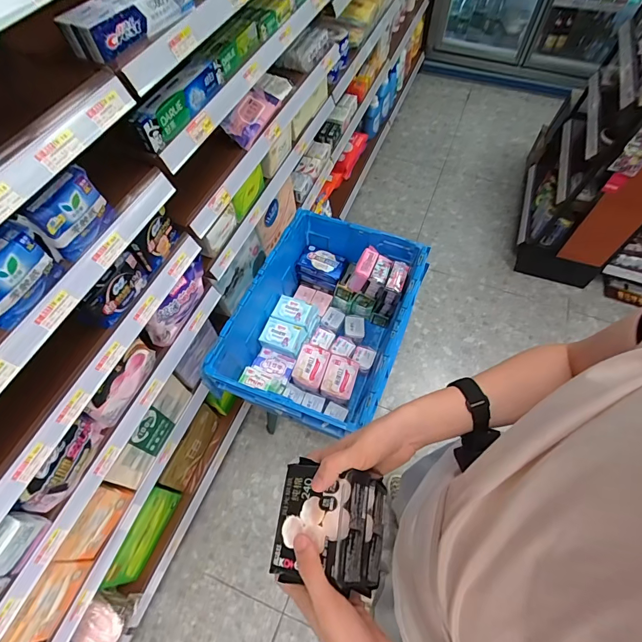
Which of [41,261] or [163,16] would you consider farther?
[163,16]

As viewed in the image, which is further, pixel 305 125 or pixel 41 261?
pixel 305 125

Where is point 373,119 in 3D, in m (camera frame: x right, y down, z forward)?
(0.271, -1.041, 1.962)

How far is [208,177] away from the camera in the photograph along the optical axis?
84.4 cm

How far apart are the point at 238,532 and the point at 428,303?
125.7 centimetres

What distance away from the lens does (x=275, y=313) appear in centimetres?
114.3

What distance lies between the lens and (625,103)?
4.034 feet

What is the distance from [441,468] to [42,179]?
668mm

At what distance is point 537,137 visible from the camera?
2.14 metres

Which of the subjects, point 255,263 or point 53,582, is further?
point 255,263

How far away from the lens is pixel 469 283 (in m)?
1.86

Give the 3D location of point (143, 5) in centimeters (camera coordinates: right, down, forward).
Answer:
(-27.9, -49.6, 59.7)

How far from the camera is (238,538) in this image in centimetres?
138.3

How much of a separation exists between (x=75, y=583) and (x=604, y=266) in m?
2.21

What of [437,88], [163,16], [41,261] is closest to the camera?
[41,261]

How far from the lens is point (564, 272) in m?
1.80

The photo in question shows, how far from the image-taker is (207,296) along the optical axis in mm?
1006

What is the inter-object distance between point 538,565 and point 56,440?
752mm

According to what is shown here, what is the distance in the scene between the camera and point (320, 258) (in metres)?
1.20

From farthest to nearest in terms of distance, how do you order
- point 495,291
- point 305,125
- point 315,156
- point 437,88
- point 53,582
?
point 437,88 → point 495,291 → point 315,156 → point 305,125 → point 53,582

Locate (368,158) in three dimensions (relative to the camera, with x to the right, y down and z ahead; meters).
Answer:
(0.259, -0.878, 2.059)

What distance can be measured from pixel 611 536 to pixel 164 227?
834 mm

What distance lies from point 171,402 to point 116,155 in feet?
2.04
